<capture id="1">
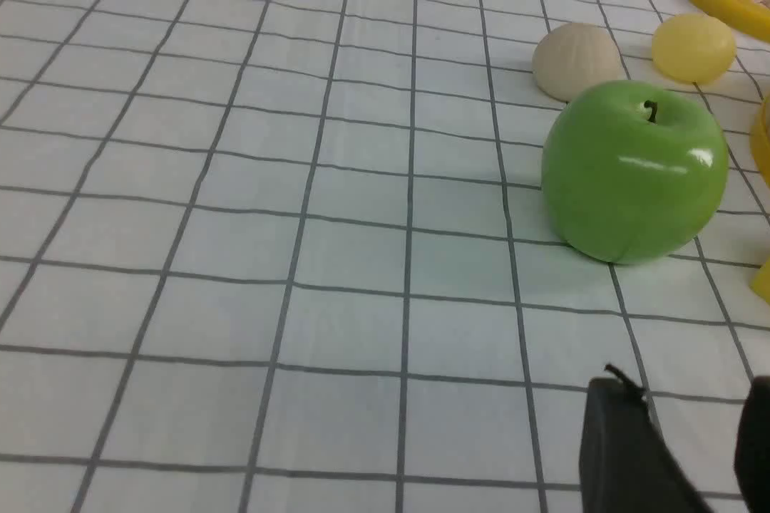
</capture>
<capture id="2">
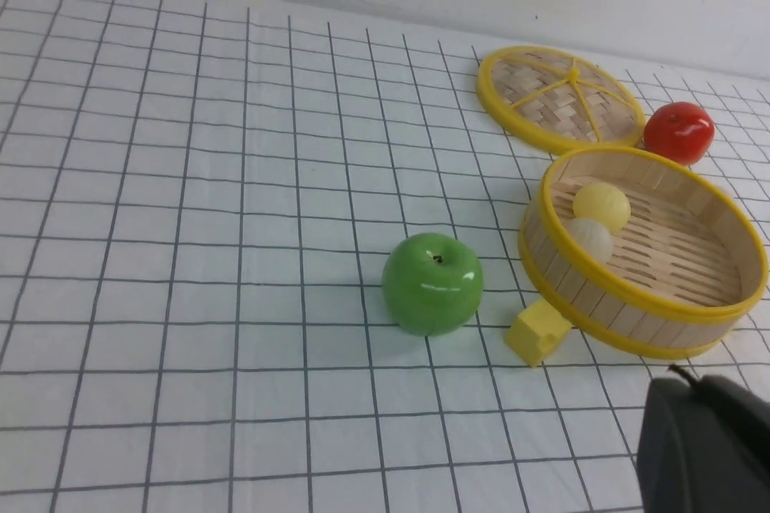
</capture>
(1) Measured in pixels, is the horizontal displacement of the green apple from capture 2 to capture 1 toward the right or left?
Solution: right
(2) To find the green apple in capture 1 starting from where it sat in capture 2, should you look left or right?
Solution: right
